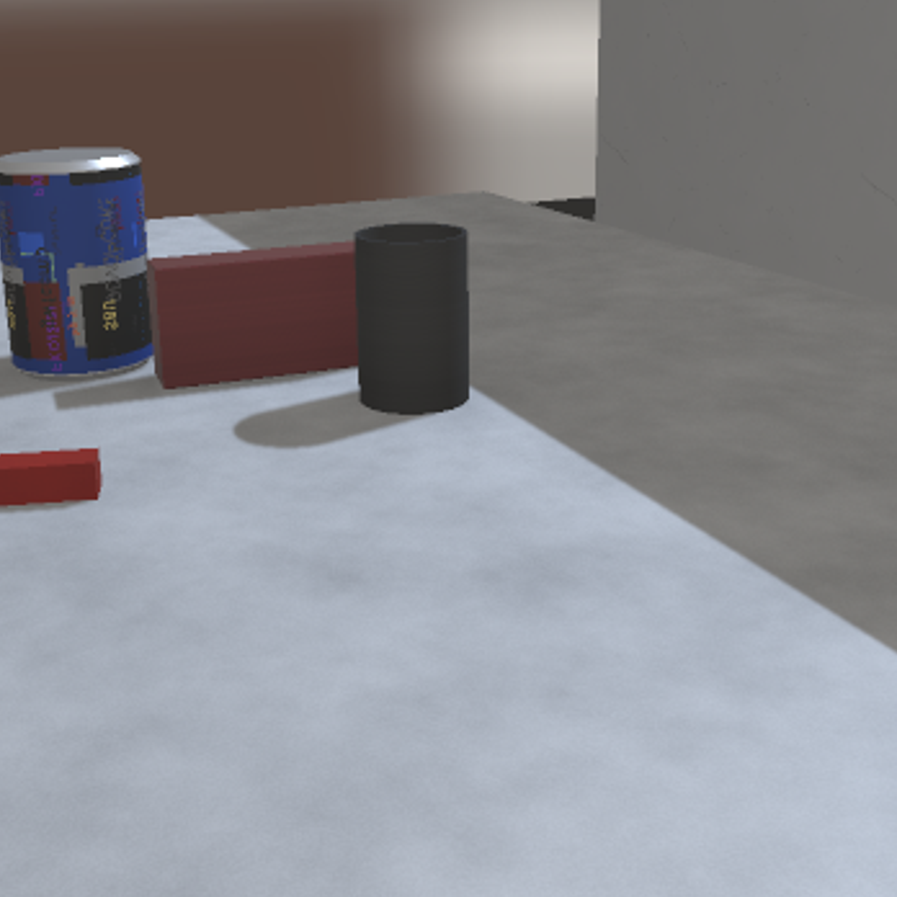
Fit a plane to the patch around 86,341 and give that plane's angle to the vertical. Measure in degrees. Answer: 0
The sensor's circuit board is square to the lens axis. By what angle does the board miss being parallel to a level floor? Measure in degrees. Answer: 70
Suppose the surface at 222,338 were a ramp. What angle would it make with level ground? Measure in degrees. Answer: 90
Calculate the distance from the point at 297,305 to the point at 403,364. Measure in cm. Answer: 8.6
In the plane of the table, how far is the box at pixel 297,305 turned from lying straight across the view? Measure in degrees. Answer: 22
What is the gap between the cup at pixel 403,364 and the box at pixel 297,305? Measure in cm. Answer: 3.2
